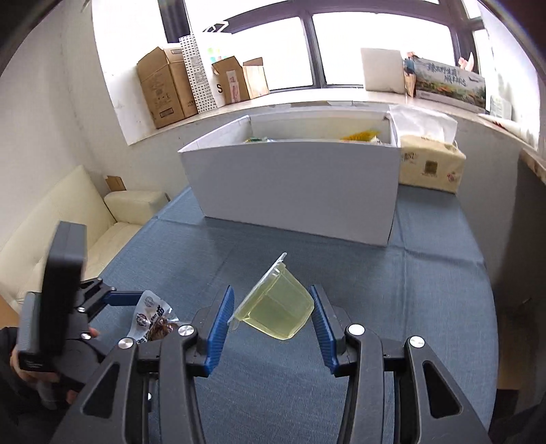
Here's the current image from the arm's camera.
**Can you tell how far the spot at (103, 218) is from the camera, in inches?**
That's 39.3 in.

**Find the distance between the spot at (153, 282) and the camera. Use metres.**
0.250 m, roughly.

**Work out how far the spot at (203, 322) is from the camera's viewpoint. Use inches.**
Estimated at 3.3 in.

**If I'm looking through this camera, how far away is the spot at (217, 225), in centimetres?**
Somewhere near 31.7 cm.

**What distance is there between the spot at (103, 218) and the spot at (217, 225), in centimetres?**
Close to 117.2 cm.

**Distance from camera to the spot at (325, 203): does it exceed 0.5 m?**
No.

